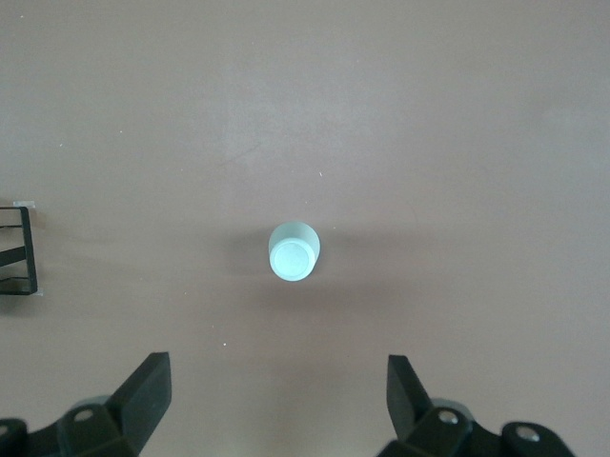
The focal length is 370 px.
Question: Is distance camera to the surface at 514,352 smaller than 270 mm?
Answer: no

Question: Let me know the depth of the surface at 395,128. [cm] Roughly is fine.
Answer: 52 cm

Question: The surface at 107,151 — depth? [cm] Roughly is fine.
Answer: 52 cm

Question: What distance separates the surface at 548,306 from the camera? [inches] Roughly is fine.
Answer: 22 in

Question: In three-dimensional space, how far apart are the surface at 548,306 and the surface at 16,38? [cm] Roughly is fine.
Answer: 85 cm

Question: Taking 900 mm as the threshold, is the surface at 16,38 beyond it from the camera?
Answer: no

